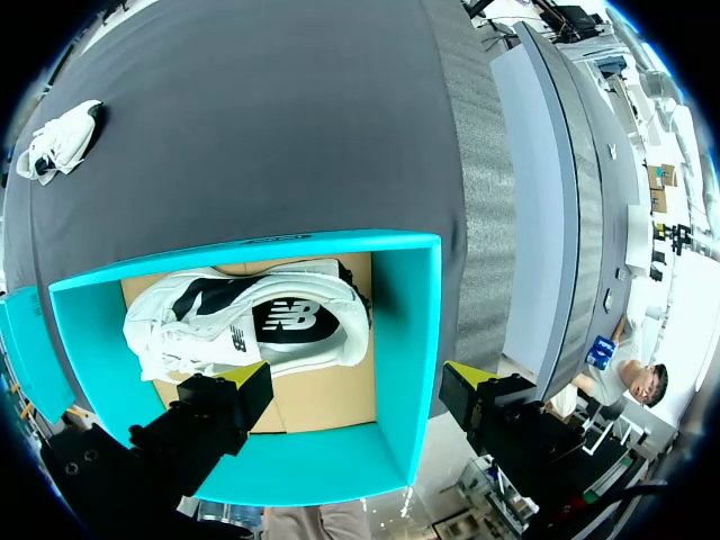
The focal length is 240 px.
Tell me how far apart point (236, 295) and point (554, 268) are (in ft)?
2.395

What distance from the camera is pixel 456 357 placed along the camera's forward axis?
1.148ft

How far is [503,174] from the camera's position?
1.013 ft

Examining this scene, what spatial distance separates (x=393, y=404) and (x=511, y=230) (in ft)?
1.059

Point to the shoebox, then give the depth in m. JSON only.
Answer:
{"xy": [405, 339], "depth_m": 0.199}

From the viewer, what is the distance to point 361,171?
259mm

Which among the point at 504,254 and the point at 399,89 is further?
the point at 504,254

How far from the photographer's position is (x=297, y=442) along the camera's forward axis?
282mm

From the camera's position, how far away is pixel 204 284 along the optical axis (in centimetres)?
19.4

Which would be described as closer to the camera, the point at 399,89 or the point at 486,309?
the point at 399,89

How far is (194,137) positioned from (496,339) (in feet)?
1.829

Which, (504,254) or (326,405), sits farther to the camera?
(504,254)

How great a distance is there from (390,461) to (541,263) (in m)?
0.647

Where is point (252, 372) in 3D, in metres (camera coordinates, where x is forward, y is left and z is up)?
(0.089, 0.046, -0.042)

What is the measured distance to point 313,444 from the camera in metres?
0.280

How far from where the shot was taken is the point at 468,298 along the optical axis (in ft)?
1.089

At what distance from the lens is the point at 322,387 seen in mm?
297

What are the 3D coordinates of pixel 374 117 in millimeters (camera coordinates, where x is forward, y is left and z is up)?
(247, -19, 196)
